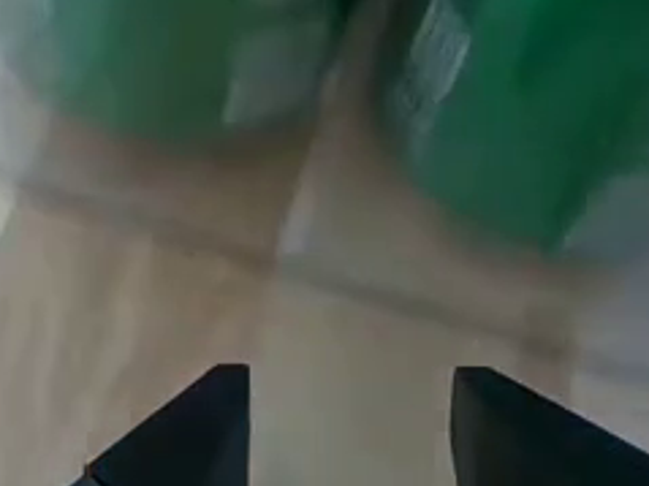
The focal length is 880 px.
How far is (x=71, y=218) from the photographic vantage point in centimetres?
14.8

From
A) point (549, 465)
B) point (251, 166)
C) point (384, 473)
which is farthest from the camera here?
point (251, 166)

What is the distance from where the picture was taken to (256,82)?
146mm

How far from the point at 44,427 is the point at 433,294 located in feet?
0.229

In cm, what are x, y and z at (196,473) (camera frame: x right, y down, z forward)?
(-1.1, 2.0, 7.3)

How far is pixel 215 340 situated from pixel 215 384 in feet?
0.154

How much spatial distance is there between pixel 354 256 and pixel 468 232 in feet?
0.076

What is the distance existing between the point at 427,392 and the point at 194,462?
0.078m

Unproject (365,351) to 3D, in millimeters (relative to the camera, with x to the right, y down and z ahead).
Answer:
(7, 18, 149)

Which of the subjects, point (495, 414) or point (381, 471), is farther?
point (381, 471)

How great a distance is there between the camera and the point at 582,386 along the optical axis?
6.12 inches

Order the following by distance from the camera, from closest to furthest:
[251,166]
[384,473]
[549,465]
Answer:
[549,465] → [384,473] → [251,166]

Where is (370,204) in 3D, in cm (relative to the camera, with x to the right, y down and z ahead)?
(0.8, -0.7, 16.4)

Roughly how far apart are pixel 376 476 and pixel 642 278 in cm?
6.8

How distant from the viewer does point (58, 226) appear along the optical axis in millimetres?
147

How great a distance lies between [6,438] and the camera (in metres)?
0.127

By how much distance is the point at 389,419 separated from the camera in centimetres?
14.4

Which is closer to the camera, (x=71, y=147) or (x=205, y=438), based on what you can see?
(x=205, y=438)

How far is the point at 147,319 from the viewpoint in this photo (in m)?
0.142

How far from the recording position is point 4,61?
158 mm

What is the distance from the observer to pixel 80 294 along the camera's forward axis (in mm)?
142
